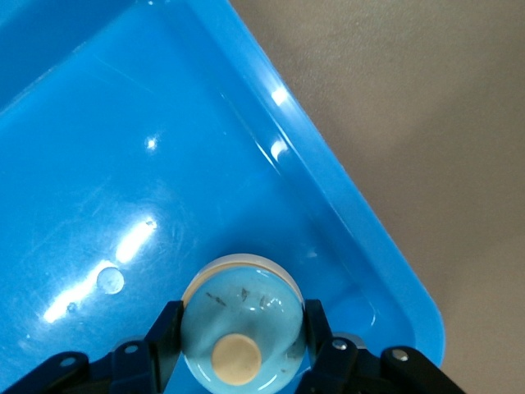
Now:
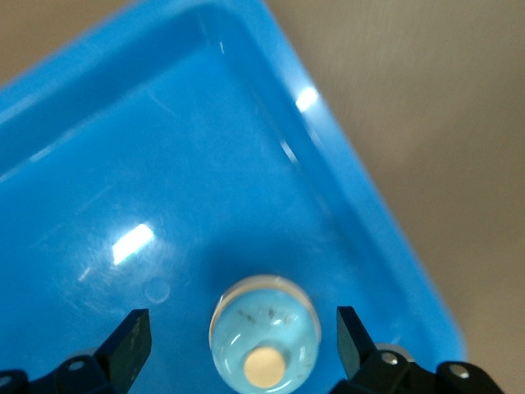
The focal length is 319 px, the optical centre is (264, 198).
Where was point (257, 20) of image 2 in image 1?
out of view
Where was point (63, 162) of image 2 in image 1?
out of view
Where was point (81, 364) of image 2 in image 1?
on the gripper
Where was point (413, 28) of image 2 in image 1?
out of view
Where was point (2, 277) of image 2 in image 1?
out of view
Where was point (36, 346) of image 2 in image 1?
out of view
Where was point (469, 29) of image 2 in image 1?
out of view
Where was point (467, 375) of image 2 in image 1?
on the gripper
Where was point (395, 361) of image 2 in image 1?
on the gripper
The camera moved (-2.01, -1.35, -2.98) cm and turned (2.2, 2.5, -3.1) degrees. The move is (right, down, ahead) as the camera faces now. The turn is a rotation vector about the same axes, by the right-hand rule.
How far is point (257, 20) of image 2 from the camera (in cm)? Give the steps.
In image 1: out of view, so can't triangulate
Depth ≈ 15.6 cm
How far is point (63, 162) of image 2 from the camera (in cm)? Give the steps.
In image 1: out of view, so can't triangulate
Depth ≈ 18.9 cm
